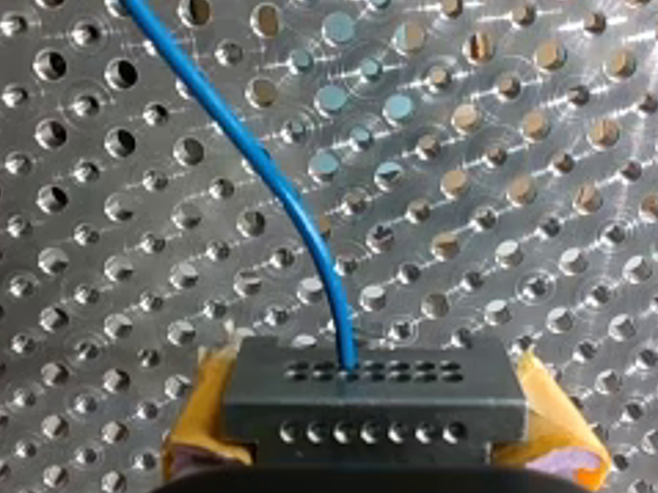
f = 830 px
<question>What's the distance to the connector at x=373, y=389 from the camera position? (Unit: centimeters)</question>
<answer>Approximately 11.5 centimeters.</answer>
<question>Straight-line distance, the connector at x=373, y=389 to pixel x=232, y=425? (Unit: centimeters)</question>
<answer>2.0 centimeters or so.</answer>
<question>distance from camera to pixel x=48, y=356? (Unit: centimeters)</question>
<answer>I'd estimate 27.5 centimeters.</answer>
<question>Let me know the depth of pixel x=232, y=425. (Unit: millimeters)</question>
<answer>About 113 millimeters from the camera.</answer>
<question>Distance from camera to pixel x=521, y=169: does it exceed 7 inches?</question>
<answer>yes</answer>
